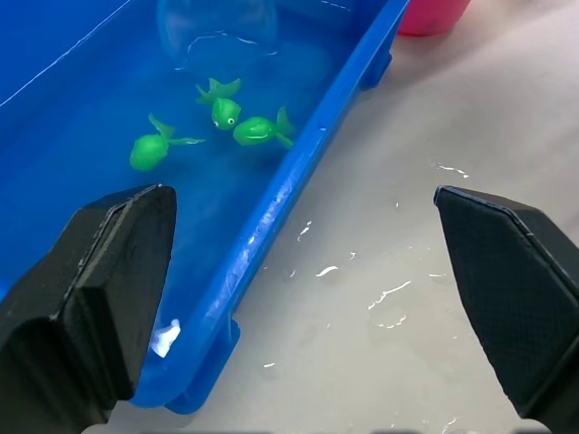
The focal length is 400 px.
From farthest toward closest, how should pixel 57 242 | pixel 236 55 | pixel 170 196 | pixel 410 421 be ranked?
pixel 236 55 → pixel 410 421 → pixel 170 196 → pixel 57 242

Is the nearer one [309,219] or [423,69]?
[309,219]

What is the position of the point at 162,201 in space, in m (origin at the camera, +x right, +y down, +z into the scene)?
(-0.028, -0.003, 0.088)

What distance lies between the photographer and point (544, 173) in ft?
0.898

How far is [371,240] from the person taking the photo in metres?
0.234

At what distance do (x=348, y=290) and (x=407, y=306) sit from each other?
3.3 cm

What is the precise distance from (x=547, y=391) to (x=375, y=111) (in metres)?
0.239

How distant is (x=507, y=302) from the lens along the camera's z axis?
0.233ft

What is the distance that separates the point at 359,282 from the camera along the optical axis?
0.221 metres

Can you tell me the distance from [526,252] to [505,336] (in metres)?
0.017

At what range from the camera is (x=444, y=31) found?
33.3 centimetres

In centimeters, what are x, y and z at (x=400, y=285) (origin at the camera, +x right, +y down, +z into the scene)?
(6.2, 3.8, 22.3)

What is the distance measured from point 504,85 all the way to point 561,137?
0.194 feet

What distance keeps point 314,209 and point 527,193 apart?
0.148 m

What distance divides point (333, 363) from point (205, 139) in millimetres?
140

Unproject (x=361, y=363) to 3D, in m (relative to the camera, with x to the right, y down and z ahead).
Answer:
(0.036, 0.074, 0.201)

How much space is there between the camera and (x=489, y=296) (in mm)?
77

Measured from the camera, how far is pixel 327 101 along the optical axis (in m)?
0.173

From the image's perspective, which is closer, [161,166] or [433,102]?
[161,166]

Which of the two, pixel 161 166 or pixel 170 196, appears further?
pixel 161 166

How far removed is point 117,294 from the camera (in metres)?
0.061

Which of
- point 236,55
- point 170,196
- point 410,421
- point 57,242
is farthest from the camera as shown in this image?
point 236,55

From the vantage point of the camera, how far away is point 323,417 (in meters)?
0.187
